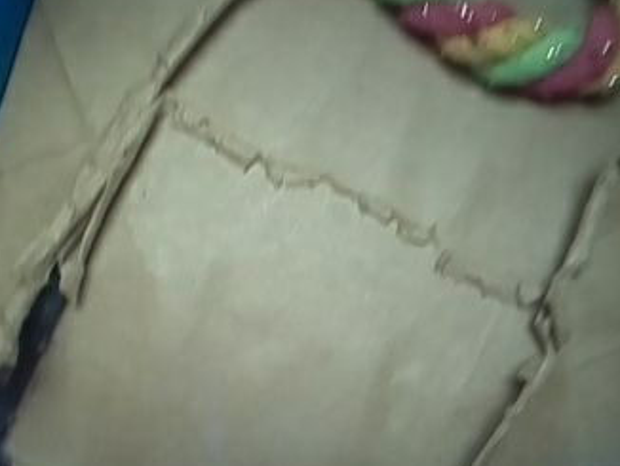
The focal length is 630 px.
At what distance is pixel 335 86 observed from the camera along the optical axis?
0.161m

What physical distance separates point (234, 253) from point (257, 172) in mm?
21

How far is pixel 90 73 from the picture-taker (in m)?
0.154

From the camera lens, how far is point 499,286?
0.515 ft

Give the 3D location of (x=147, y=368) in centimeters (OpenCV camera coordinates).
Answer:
(-3.9, 3.2, 14.6)

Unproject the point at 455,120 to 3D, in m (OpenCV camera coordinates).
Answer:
(0.036, -0.028, 0.163)

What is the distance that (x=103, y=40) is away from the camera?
0.155 metres

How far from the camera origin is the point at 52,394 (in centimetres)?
14.3

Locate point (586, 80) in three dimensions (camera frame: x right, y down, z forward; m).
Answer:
(0.066, -0.036, 0.157)

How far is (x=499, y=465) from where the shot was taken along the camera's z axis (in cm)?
15.0

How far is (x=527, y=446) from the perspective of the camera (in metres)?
0.152

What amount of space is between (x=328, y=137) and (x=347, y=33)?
27 mm

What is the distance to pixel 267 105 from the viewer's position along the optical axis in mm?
158

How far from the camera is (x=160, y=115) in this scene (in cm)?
15.4

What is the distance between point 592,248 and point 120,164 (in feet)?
0.381

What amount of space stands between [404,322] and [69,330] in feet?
0.266

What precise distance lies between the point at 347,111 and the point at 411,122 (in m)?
0.016

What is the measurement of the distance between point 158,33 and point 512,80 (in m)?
0.086
